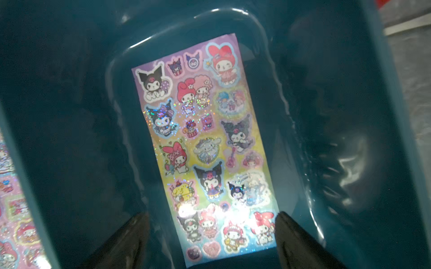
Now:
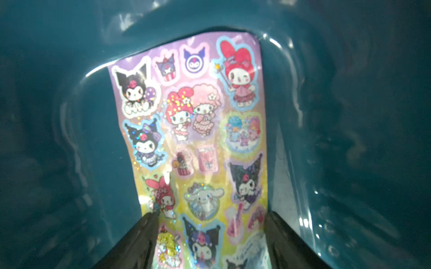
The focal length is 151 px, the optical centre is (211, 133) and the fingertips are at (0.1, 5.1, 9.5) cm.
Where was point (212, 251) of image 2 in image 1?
[218, 180]
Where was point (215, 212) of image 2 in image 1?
[217, 153]
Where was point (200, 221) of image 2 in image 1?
[207, 164]
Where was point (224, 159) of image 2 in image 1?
[218, 120]
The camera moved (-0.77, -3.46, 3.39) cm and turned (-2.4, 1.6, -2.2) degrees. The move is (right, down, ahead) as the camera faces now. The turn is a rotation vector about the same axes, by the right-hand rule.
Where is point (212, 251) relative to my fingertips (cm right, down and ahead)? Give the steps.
Match in image 1: (218, 180)
Lens distortion: small
Corrected for the turn = (218, 180) rotated by (2.4, -1.6, 2.2) degrees = (212, 173)
Parallax in y = 173 − 251 = -78 px
Pixels from centre = 173 − 133 = 40 px
Depth = (focal length × move down − pixels from centre × move ahead) / parallax = (151 × (-3.46) − 40 × 3.39) / (-78) = (-522.46 − 135.6) / (-78) = -658.06 / (-78) = 8.4 cm
Right of the camera ≈ 0.1 cm
Down from the camera ≈ 6.2 cm
Offset = (right, down, depth) − fingertips = (0.1, 6.2, 8.4) − (0.1, 5.1, 9.5) = (0.0, 1.1, -1.1) cm
If I closed now, would that point be between the fingertips? yes
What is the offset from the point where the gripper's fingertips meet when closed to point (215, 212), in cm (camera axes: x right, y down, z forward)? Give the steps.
Match in image 1: (217, 153)
Lens distortion: small
Corrected for the turn = (217, 153) rotated by (2.4, -1.6, 2.2) degrees = (212, 147)
Parallax in y = 147 − 212 = -65 px
Pixels from centre = 147 − 133 = 14 px
Depth = (focal length × move down − pixels from centre × move ahead) / parallax = (151 × (-3.46) − 14 × 3.39) / (-65) = (-522.46 − 47.46) / (-65) = -569.92 / (-65) = 8.8 cm
Right of the camera ≈ 0.3 cm
Down from the camera ≈ 4.3 cm
Offset = (right, down, depth) − fingertips = (0.3, 4.3, 8.8) − (0.1, 5.1, 9.5) = (0.2, -0.8, -0.7) cm
If I closed now, would that point be between the fingertips? maybe
